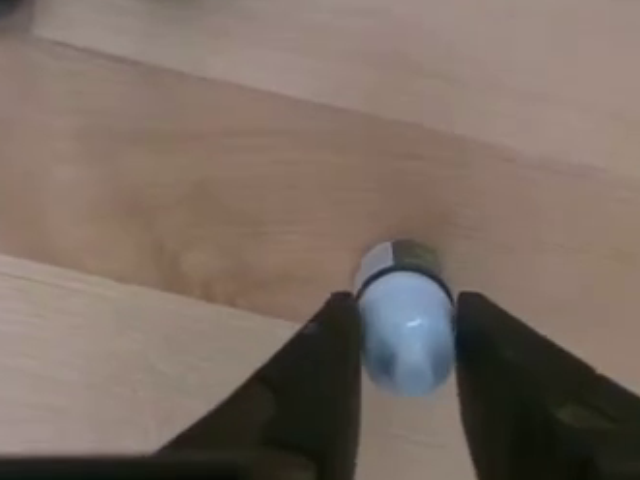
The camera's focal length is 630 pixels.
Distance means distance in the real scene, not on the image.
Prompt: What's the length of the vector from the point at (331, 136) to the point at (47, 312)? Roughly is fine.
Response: 3 in.

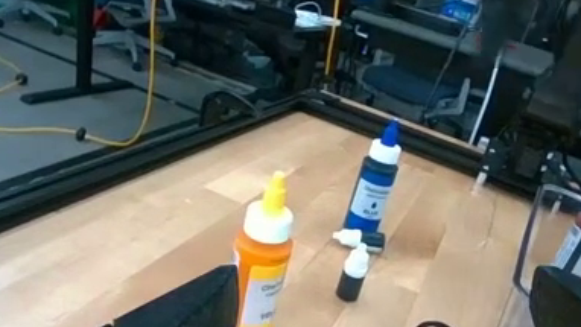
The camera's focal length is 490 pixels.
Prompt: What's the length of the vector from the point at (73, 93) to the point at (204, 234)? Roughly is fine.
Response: 109 in.

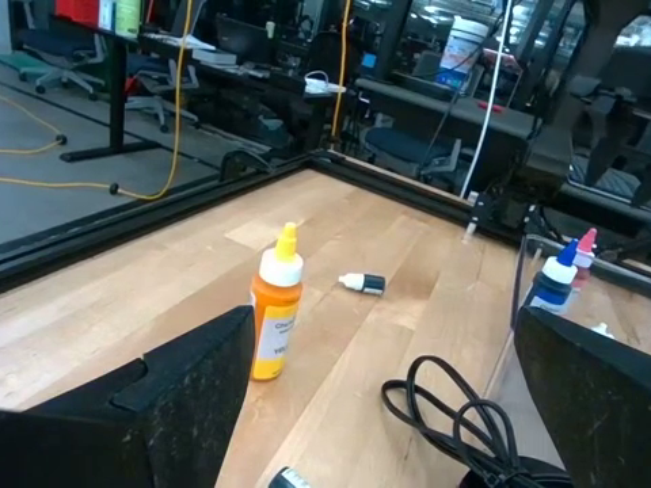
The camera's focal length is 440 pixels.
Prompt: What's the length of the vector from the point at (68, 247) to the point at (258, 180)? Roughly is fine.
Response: 13 in.

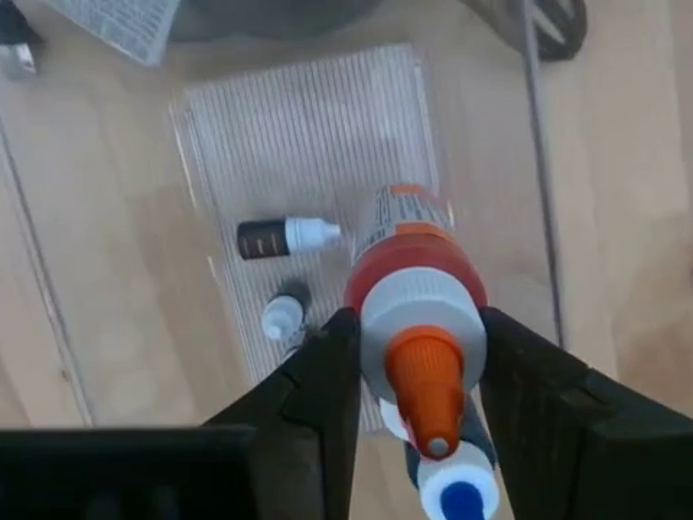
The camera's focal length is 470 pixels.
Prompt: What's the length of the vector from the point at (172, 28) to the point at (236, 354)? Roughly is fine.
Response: 6 in.

